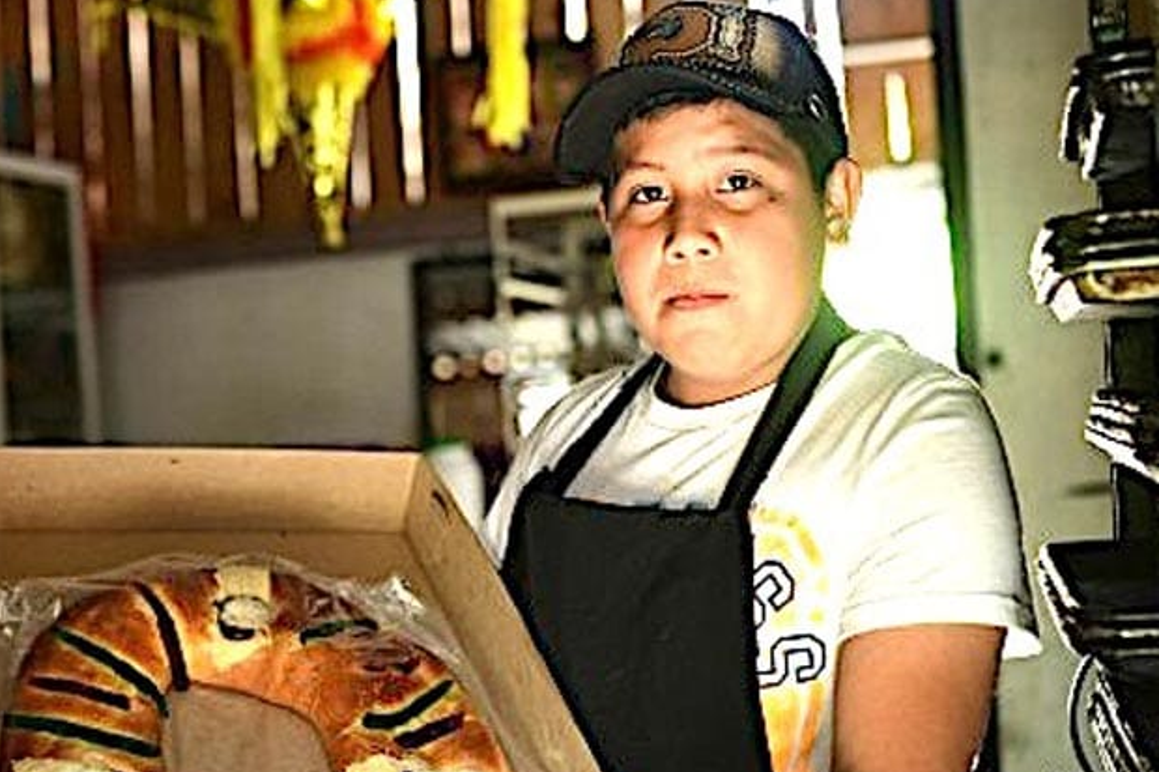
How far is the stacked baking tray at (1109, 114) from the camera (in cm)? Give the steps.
Opposite edges: (1108, 46), (1108, 183)
Actual span ~ 8.8 cm
Span in pixels = 183 - 46 = 137 px
Focal length ~ 1960 px
Depth = focal length * actual span / span in pixels = 1960 * 8.8 / 137 = 125.9 cm
